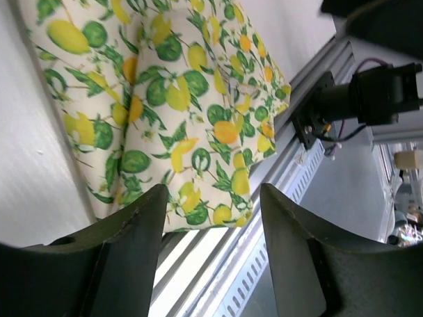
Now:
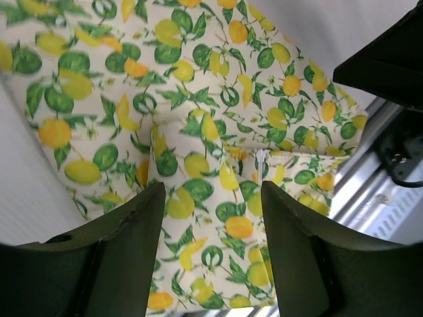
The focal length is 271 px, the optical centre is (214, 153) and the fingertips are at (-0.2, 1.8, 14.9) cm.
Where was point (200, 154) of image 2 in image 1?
[201, 47]
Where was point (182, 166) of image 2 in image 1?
[185, 54]
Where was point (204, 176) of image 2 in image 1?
[202, 71]
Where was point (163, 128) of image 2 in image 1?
[169, 13]
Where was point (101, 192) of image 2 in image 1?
[89, 69]
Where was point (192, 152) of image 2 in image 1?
[195, 43]
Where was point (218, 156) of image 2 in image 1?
[212, 58]
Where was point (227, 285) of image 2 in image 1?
[213, 192]
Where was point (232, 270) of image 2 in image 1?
[218, 176]
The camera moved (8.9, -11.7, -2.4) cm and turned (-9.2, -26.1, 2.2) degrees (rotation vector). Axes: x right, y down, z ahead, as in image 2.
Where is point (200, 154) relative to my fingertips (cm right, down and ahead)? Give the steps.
In image 1: (201, 47)
Lens distortion: small
Without the rotation = (201, 47) rotated by (9.2, 26.1, -2.2) degrees = (330, -22)
Parallax in y = -22 − 154 = -176 px
Pixels from centre = -22 − 153 = -175 px
Depth = (focal length × move down − pixels from centre × move ahead) / parallax = (271 × (-11.7) − (-175) × (-2.4)) / (-176) = (-3170.7 − 420) / (-176) = -3590.7 / (-176) = 20.4 cm
Right of the camera = (x − centre x) × depth / focal length = (200 − 214) × 20.4 / 271 = -1.1 cm
Down from the camera = (y − centre y) × depth / focal length = (154 − 153) × 20.4 / 271 = 0.1 cm
From the fingertips = (right, down, depth) − fingertips = (-1.1, 0.1, 20.4) − (-0.2, 1.8, 14.9) = (-0.9, -1.7, 5.5) cm
Between the fingers? no
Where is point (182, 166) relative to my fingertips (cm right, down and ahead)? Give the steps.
In image 1: (185, 54)
Lens distortion: small
Without the rotation = (185, 54) rotated by (9.2, 26.1, -2.2) degrees = (310, -8)
Parallax in y = -8 − 166 = -174 px
Pixels from centre = -8 − 153 = -161 px
Depth = (focal length × move down − pixels from centre × move ahead) / parallax = (271 × (-11.7) − (-161) × (-2.4)) / (-174) = (-3170.7 − 386.4) / (-174) = -3557.1 / (-174) = 20.4 cm
Right of the camera = (x − centre x) × depth / focal length = (182 − 214) × 20.4 / 271 = -2.4 cm
Down from the camera = (y − centre y) × depth / focal length = (166 − 153) × 20.4 / 271 = 1.0 cm
From the fingertips = (right, down, depth) − fingertips = (-2.4, 1.0, 20.4) − (-0.2, 1.8, 14.9) = (-2.2, -0.8, 5.5) cm
Between the fingers? no
